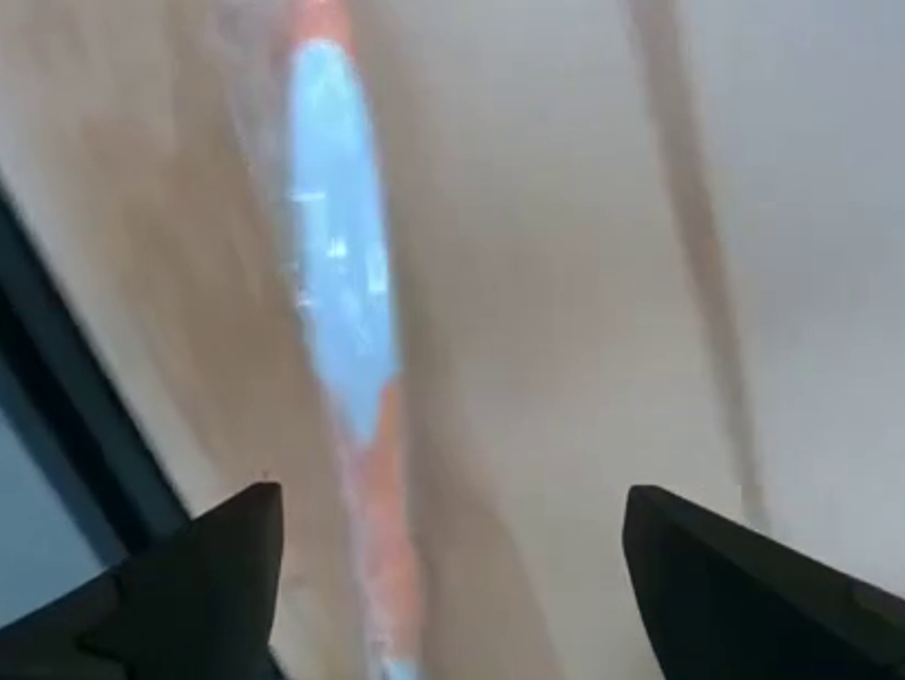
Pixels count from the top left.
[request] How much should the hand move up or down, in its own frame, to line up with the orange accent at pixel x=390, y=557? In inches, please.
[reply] Down 0.8 inches
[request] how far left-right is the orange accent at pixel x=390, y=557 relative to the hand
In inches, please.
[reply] Left 0.4 inches
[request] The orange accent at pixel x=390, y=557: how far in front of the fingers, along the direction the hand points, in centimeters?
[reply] Roughly 2.0 centimeters
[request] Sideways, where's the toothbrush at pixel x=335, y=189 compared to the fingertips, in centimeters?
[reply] Left 1.9 centimeters
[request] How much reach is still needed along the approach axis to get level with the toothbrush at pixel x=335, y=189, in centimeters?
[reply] Roughly 1.8 centimeters
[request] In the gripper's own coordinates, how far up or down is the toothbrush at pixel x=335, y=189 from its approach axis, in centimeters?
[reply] Up 4.6 centimeters
